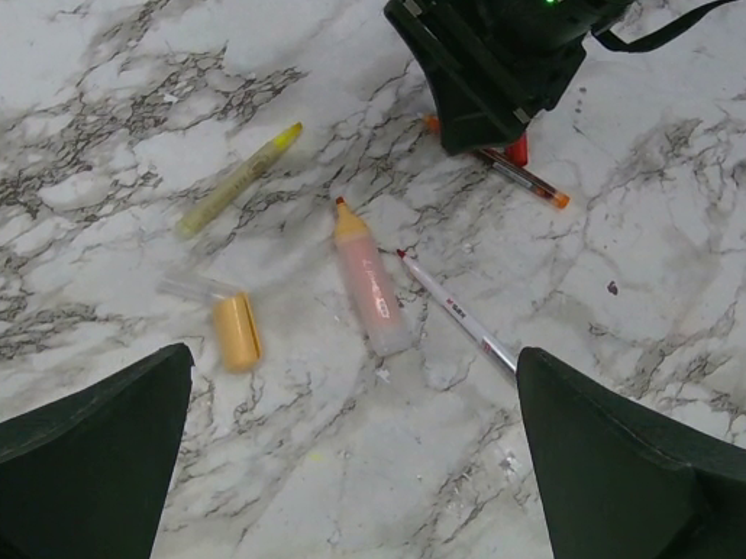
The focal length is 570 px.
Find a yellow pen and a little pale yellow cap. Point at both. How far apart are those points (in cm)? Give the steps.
Yellow pen: pixel (254, 165), depth ≈ 35.3 cm
Little pale yellow cap: pixel (235, 325), depth ≈ 31.6 cm
Gap in the image plane ≈ 9.7 cm
Depth gap = 35.3 - 31.6 = 3.7 cm
Total distance = sqrt(gap in the image plane^2 + depth gap^2) = sqrt(9.7^2 + 3.7^2) = 10.4 cm
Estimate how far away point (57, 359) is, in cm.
31.2
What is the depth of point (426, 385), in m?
0.35
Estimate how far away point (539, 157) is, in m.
0.41
